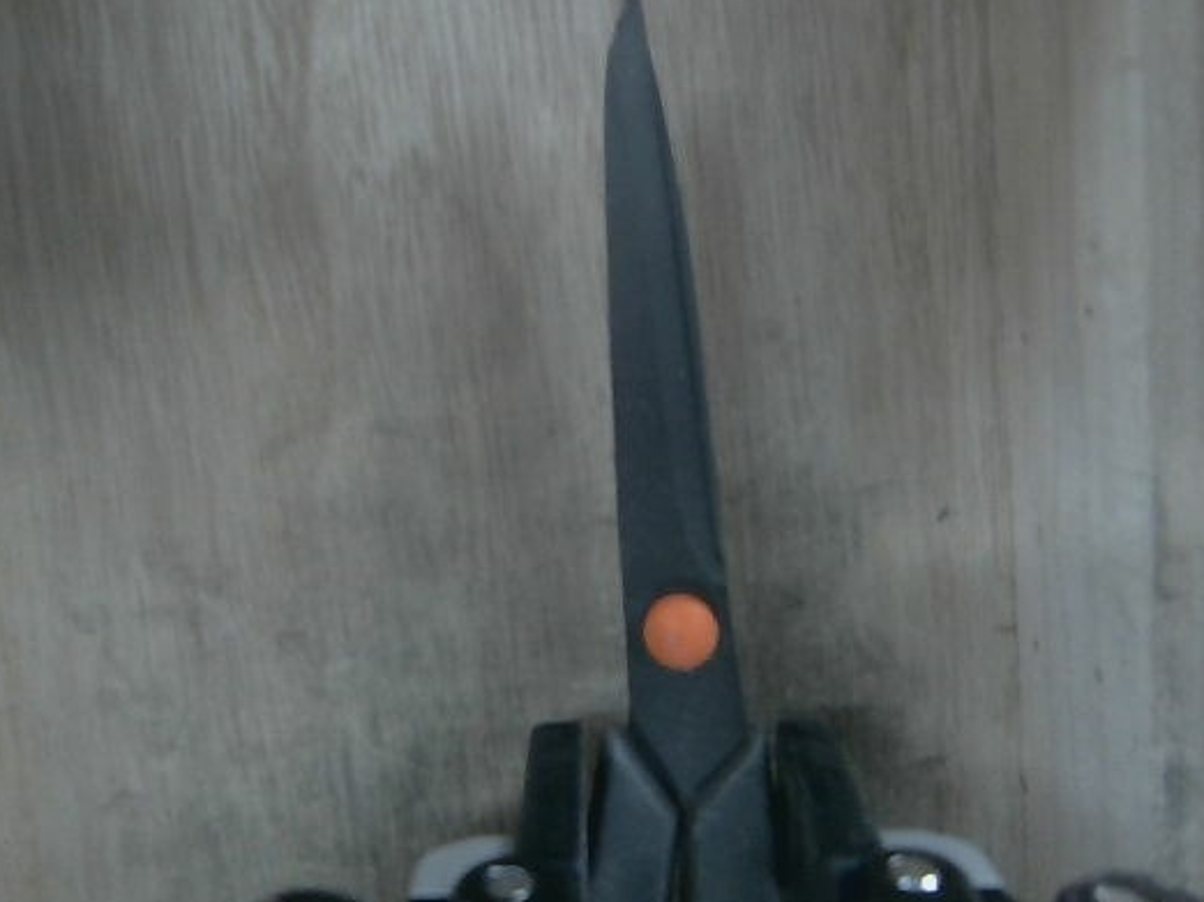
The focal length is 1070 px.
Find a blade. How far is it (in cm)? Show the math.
Position in the image: (690, 730)
Endpoints: (608, 62), (696, 790)
Size in the image = √((696 − 608)² + (790 − 62)²) = 733 px
Actual size ≈ 10.0 cm
Depth = focal length × actual size / size in the image = 1070 × 10.0 / 733 = 14.6 cm
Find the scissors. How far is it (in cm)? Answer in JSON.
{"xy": [679, 833], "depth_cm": 14.5}
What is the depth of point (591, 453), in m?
0.162
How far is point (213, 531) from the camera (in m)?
0.158
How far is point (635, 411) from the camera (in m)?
0.144
